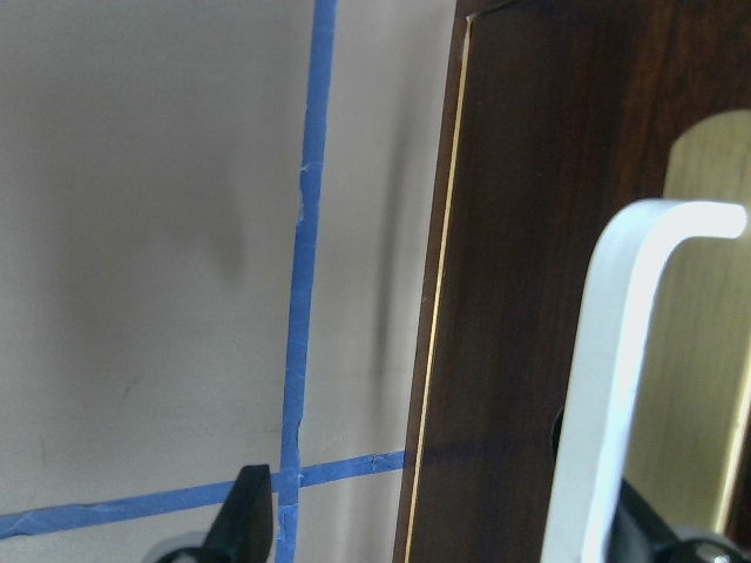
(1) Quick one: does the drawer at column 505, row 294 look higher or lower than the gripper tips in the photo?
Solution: higher
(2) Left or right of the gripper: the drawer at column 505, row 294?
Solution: right
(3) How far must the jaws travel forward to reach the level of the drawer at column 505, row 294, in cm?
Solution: 6.8
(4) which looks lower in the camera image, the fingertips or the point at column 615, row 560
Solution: the point at column 615, row 560
